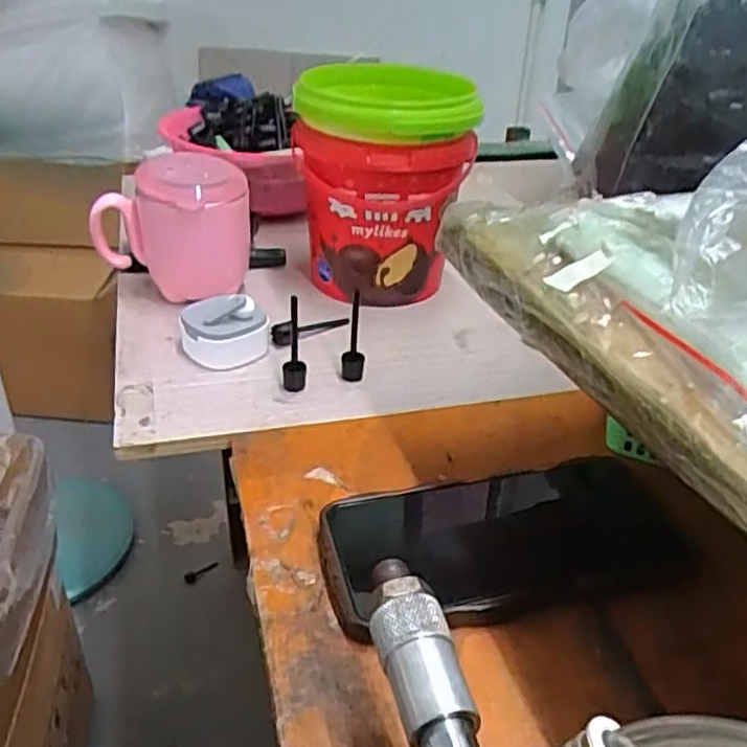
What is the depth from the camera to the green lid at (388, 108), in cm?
52.4
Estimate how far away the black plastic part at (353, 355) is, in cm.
47.2
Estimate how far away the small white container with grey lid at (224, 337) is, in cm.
49.6
